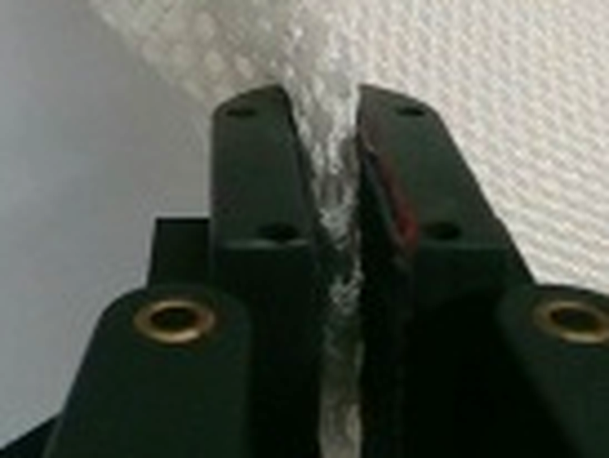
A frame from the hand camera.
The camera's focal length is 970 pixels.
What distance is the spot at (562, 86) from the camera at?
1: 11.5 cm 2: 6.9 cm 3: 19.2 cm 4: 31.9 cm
3: 19.2 cm
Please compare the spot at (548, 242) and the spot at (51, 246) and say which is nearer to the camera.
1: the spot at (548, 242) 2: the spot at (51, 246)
2: the spot at (51, 246)
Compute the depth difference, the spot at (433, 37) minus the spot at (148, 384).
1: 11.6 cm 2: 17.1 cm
1: 11.6 cm
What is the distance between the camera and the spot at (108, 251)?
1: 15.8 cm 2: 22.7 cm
1: 15.8 cm
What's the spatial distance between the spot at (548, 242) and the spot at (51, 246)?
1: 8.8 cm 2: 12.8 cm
1: 8.8 cm
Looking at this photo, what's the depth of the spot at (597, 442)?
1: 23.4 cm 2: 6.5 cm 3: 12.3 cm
2: 6.5 cm
